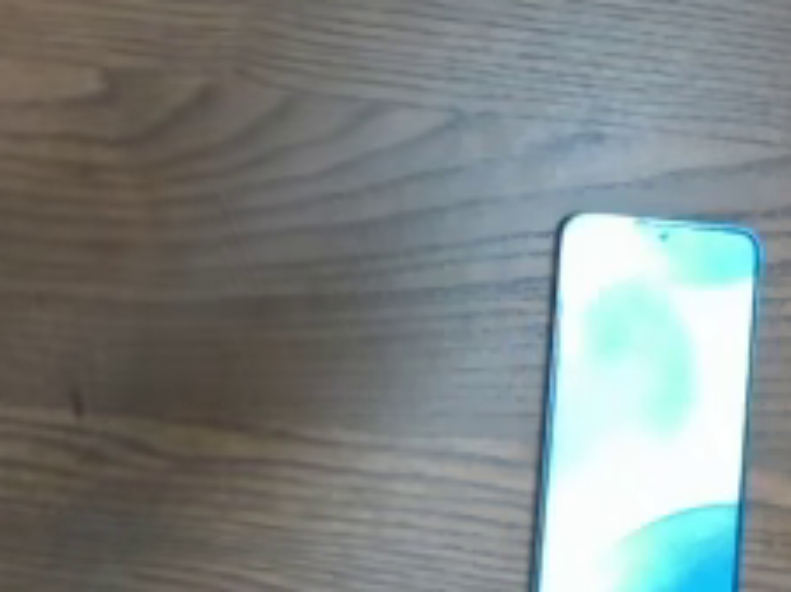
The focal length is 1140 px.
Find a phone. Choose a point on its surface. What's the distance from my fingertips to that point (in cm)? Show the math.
Where the fingertips would meet: pixel (436, 542), depth ≈ 9.5 cm
Phone: pixel (642, 464), depth ≈ 41.7 cm
Ahead = object depth - fingertip depth = 41.7 - 9.5 = 32.2 cm
Right of the fingertips ≈ 7.2 cm
Down from the fingertips ≈ 8.5 cm
Total distance = √(ahead² + right² + down²) = √(32.2² + 7.2² + 8.5²) = 34.1 cm
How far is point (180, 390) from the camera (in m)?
0.409
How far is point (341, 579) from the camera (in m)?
0.410
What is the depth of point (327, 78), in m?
0.423
